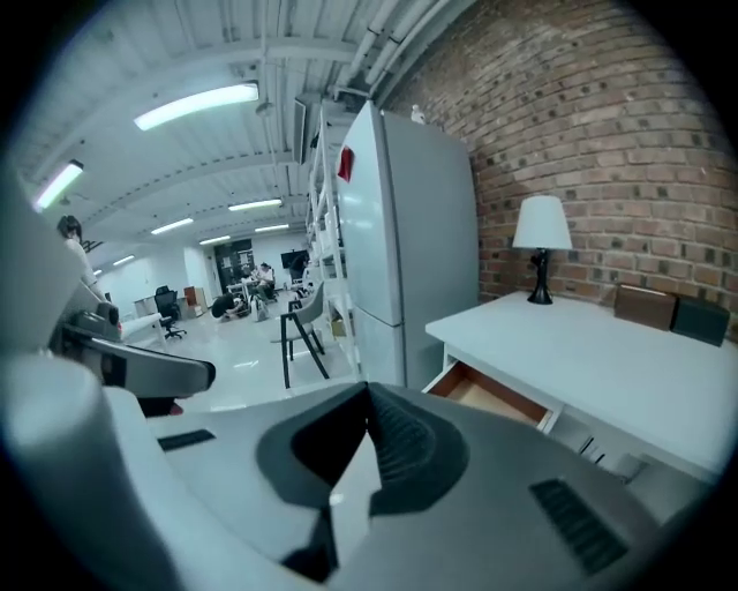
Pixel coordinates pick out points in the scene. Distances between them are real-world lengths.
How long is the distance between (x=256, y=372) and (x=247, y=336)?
116.1cm

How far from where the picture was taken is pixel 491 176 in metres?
0.658

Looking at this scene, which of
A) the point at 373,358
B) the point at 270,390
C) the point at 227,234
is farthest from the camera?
the point at 227,234

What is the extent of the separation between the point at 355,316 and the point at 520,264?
90.3 cm

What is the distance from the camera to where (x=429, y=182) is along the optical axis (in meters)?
0.590

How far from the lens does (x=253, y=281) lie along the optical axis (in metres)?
3.957

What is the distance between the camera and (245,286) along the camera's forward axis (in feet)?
12.829

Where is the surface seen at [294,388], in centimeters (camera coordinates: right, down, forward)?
(-63.5, 76.8, 127.6)

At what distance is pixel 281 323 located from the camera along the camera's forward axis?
3.765 ft

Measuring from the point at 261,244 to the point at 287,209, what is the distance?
110.0cm

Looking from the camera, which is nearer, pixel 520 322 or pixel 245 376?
pixel 520 322

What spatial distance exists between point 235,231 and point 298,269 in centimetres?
212.6

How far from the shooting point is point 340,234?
3.447 ft

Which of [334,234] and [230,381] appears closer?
[334,234]

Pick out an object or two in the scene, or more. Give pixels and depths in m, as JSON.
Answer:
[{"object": "drawer", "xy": [489, 394], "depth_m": 0.423}]

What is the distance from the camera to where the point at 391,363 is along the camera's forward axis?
690 millimetres

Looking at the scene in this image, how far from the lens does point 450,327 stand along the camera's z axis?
1.449 ft

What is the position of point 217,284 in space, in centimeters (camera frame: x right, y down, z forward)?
(-425.4, -31.8, 387.9)
